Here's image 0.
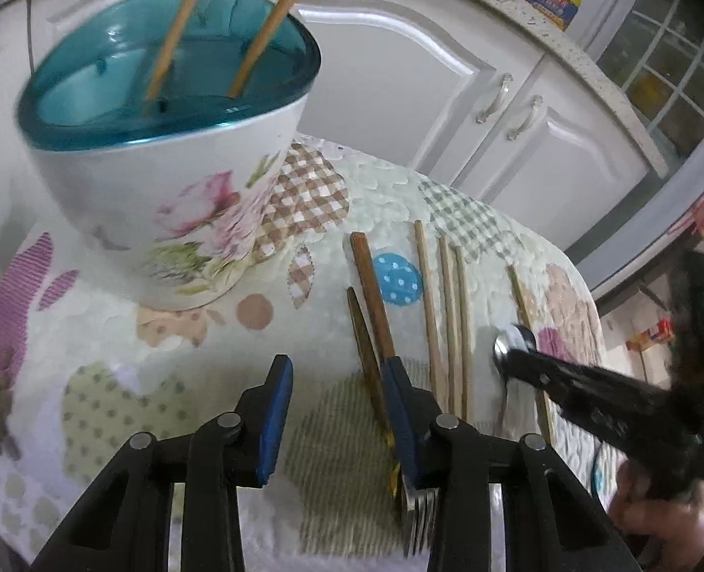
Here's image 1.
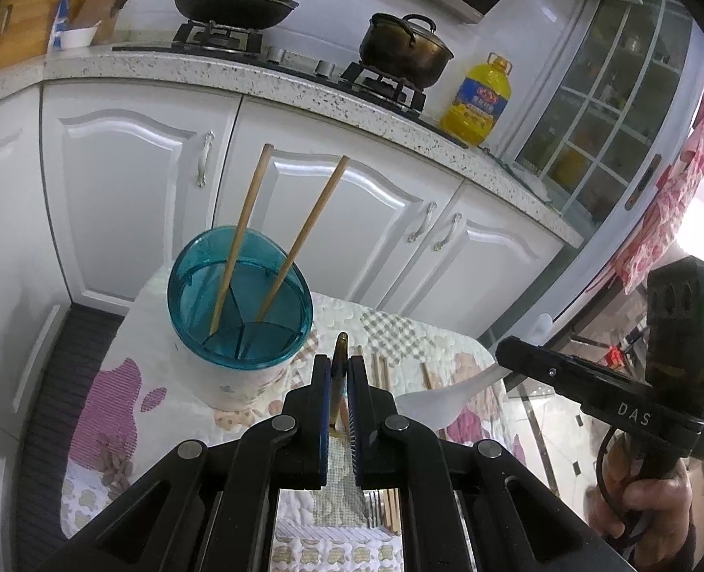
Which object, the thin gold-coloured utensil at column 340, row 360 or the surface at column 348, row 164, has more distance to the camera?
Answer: The surface at column 348, row 164.
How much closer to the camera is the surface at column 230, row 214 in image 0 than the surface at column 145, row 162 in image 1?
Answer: 32.3 centimetres.
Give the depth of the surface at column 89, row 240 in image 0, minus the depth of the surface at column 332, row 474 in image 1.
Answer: -18.1 centimetres.
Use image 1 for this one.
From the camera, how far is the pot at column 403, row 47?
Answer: 50.9 centimetres.
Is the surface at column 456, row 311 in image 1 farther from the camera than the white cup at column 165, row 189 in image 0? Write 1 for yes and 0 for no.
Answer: 1
